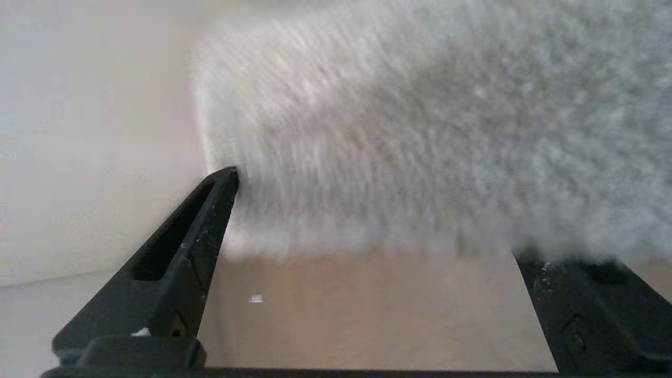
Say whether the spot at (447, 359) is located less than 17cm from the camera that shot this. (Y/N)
N.

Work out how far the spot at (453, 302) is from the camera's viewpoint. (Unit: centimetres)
29.3cm.

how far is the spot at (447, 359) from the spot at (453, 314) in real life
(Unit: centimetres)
4.0cm.

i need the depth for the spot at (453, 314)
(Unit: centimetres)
29.2cm.

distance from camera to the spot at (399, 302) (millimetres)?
332mm.

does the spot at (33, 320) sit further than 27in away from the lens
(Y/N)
N.

